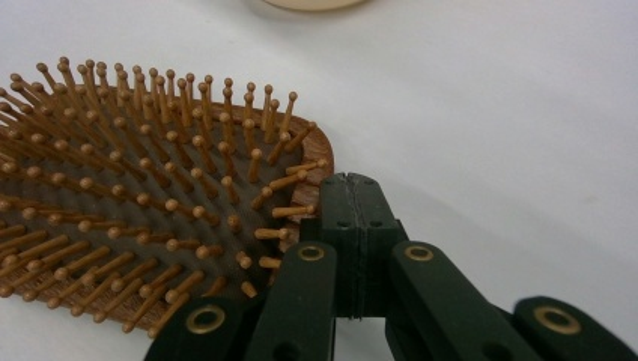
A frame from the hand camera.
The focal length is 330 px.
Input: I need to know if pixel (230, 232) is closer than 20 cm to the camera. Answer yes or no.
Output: yes
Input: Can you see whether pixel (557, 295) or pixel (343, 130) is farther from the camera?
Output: pixel (343, 130)
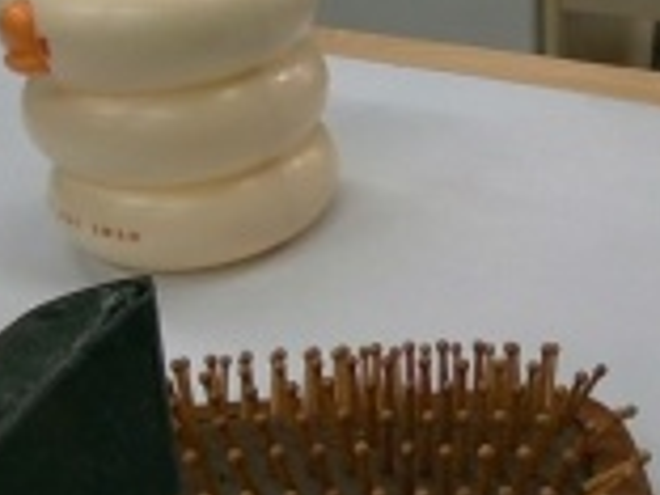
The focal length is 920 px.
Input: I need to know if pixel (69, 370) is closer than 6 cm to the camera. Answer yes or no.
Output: no
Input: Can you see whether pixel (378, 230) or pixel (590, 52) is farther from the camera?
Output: pixel (590, 52)
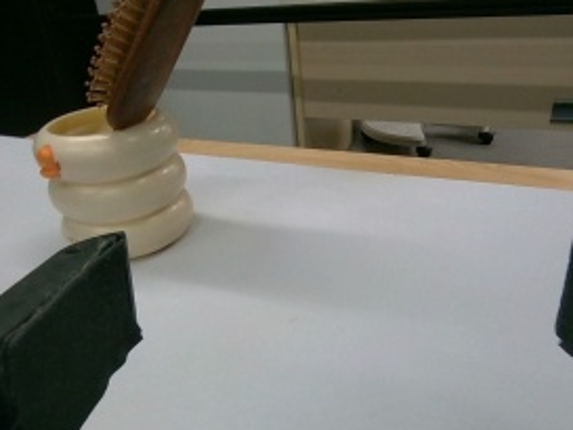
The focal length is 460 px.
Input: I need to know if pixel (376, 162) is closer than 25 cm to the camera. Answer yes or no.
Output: no
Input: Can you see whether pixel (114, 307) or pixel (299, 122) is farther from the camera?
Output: pixel (299, 122)
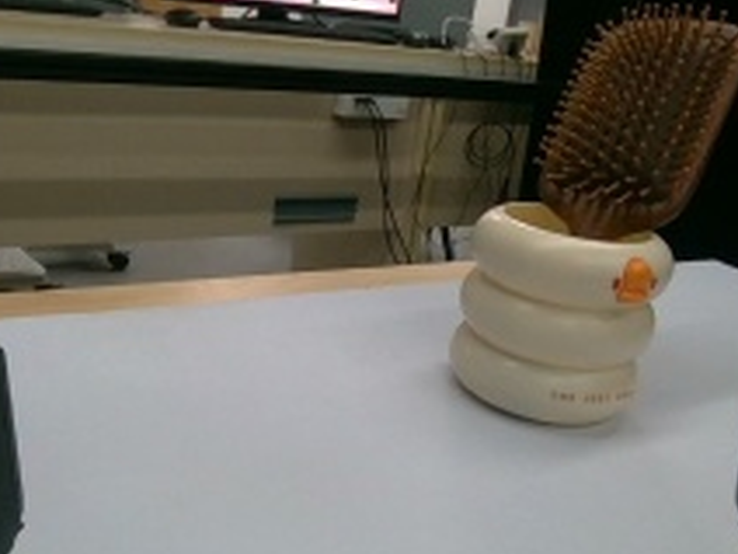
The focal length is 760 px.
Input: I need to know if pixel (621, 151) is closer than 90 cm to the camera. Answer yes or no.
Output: yes
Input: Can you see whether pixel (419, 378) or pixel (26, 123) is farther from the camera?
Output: pixel (26, 123)
